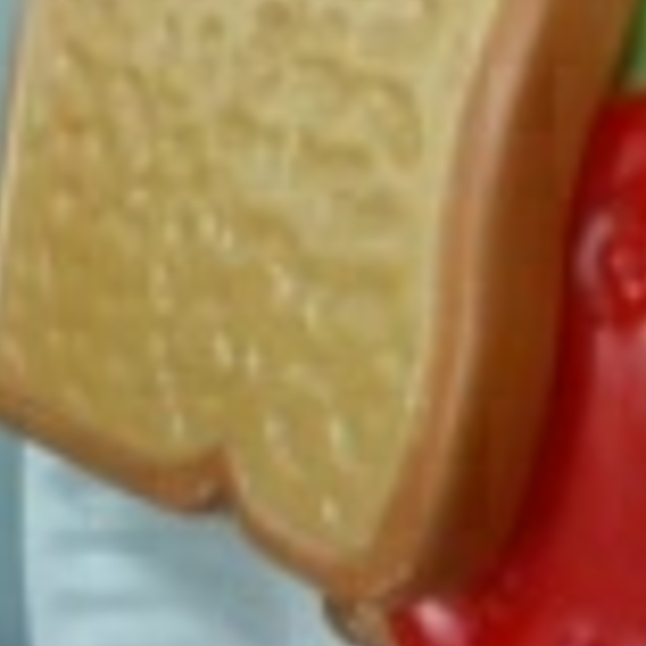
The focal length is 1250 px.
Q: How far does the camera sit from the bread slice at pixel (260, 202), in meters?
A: ~0.126 m
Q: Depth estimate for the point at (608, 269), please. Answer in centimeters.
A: ~11.5 cm
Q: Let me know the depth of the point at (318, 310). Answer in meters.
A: ~0.119 m
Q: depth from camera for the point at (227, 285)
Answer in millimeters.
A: ~128 mm
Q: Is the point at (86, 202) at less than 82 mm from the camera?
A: no
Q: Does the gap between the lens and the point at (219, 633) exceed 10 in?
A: no
